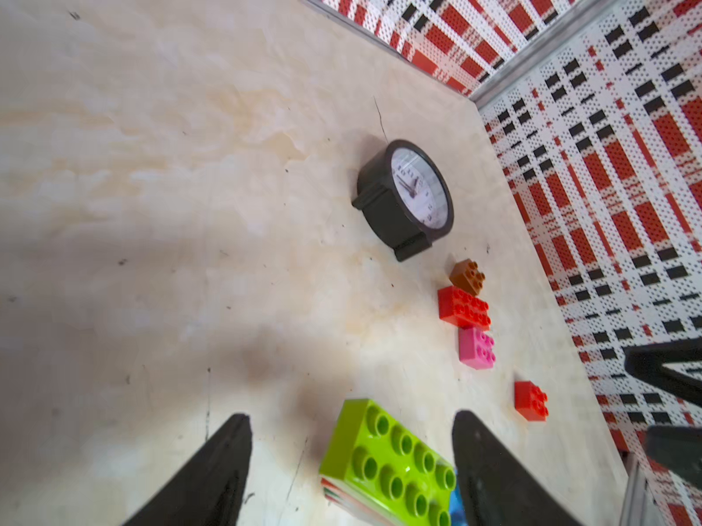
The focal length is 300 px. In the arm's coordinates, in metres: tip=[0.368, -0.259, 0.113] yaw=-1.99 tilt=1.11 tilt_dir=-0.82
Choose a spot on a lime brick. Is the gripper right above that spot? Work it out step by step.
Lime brick: pixel (379, 461)
Going straight down, the gripper lands at: (239, 430)
Error right in the image ≈ 0.034 m
Error up in the image ≈ -0.011 m
Image right, in the arm's axes = (cos(yaw), sin(yaw)) = (cos(-1.99), sin(-1.99)) = (-0.407, -0.913)
Image up, in the arm's axes = (-sin(yaw), cos(yaw)) = (0.913, -0.407)
Move = error right · image right + error up · image up = 0.034 · (-0.407, -0.913) + (-0.011) · (0.913, -0.407) = (-0.024, -0.027) m
Goal = tip + move = (0.368, -0.259) + (-0.024, -0.027) = (0.344, -0.286) m
Distance to move = √((-0.024)² + (-0.027)²) = 0.036 m
Lined up (within 0.02 m)? 0.036 ≥ 0.02, so no
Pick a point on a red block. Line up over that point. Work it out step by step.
Red block: pixel (464, 309)
Going straight down, the gripper lands at: (239, 430)
Error right in the image ≈ 0.207 m
Error up in the image ≈ 0.104 m
Image right, in the arm's axes = (cos(yaw), sin(yaw)) = (cos(-1.99), sin(-1.99)) = (-0.407, -0.913)
Image up, in the arm's axes = (-sin(yaw), cos(yaw)) = (0.913, -0.407)
Move = error right · image right + error up · image up = 0.207 · (-0.407, -0.913) + 0.104 · (0.913, -0.407) = (0.011, -0.231) m
Goal = tip + move = (0.368, -0.259) + (0.011, -0.231) = (0.379, -0.490) m
Distance to move = √(0.011² + (-0.231)²) = 0.231 m
Lined up before moving (within 0.02 m)? 0.231 ≥ 0.02, so no
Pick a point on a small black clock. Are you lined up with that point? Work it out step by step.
Small black clock: pixel (412, 178)
Going straight down, the gripper lands at: (239, 430)
Error right in the image ≈ 0.132 m
Error up in the image ≈ 0.221 m
Image right, in the arm's axes = (cos(yaw), sin(yaw)) = (cos(-1.99), sin(-1.99)) = (-0.407, -0.913)
Image up, in the arm's axes = (-sin(yaw), cos(yaw)) = (0.913, -0.407)
Move = error right · image right + error up · image up = 0.132 · (-0.407, -0.913) + 0.221 · (0.913, -0.407) = (0.148, -0.210) m
Goal = tip + move = (0.368, -0.259) + (0.148, -0.210) = (0.516, -0.469) m
Distance to move = √(0.148² + (-0.210)²) = 0.257 m
Lined up (within 0.02 m)? 0.257 ≥ 0.02, so no
